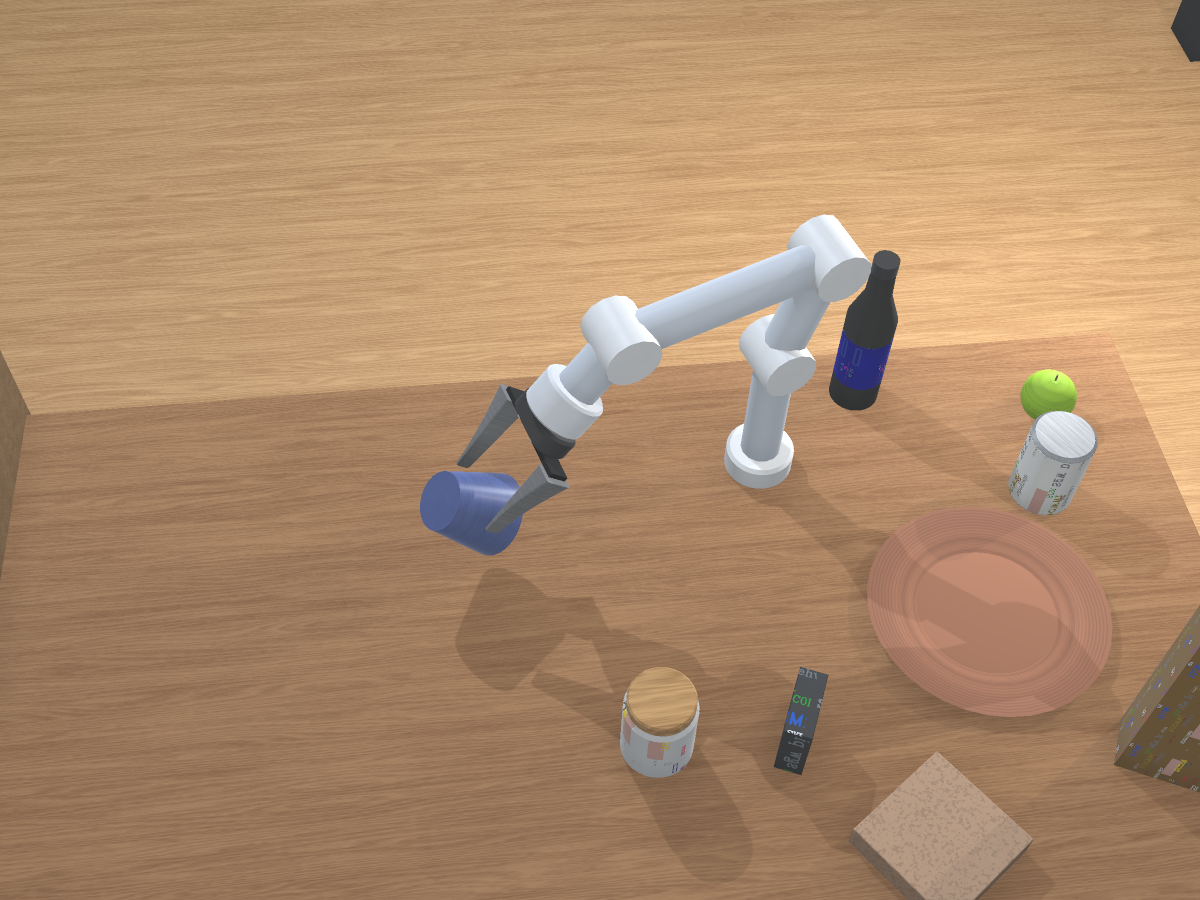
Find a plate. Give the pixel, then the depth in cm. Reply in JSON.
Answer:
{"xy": [989, 611], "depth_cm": 157.6}

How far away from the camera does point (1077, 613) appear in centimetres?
157.0

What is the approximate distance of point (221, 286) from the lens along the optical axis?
9.058 feet

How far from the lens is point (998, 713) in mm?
1489

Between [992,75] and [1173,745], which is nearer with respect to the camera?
[1173,745]

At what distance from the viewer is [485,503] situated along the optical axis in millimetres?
1489

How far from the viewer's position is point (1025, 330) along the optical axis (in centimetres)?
273.8

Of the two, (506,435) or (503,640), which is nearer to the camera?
(503,640)

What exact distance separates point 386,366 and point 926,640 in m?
1.379

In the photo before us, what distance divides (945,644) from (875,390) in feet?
1.114

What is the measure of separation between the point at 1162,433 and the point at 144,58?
228.3cm

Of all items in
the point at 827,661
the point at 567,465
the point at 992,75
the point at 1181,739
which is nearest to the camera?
the point at 1181,739

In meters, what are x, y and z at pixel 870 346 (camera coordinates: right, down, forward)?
(0.315, -0.120, 1.655)

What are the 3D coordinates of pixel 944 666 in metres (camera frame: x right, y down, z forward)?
(0.370, 0.232, 1.528)

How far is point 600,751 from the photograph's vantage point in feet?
4.819

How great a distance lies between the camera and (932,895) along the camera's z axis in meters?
1.353

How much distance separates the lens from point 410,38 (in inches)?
127.49

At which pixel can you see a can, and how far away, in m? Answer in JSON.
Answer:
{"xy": [1052, 462], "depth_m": 1.582}

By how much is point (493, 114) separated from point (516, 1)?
1.333 ft
